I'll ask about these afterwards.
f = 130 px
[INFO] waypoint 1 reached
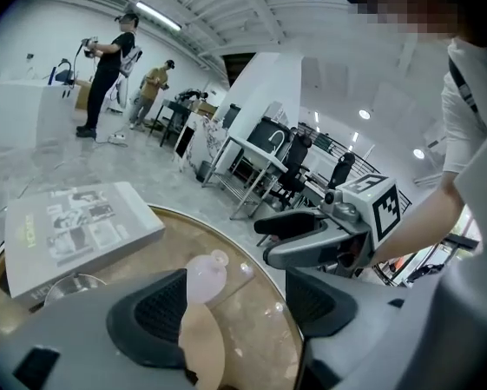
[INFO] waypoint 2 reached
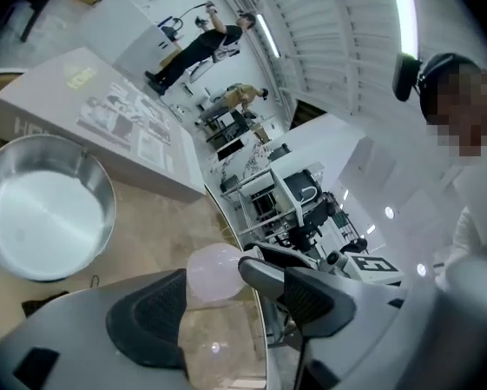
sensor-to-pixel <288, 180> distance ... 207 centimeters.
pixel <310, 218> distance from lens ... 178 centimeters.
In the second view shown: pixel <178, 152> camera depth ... 21 centimeters.
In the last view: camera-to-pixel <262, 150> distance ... 183 centimeters.
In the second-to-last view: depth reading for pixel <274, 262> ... 13 centimeters.
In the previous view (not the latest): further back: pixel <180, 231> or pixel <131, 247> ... Pixel <180, 231>.
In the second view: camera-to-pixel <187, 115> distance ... 227 centimeters.
